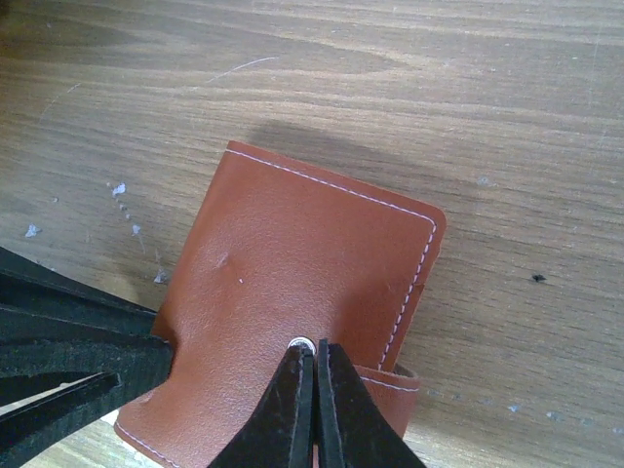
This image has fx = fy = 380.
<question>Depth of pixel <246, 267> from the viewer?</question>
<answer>0.114m.</answer>
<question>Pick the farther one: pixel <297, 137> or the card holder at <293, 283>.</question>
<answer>Pixel <297, 137>.</answer>
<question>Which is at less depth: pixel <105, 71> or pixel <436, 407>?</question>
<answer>Pixel <436, 407>.</answer>
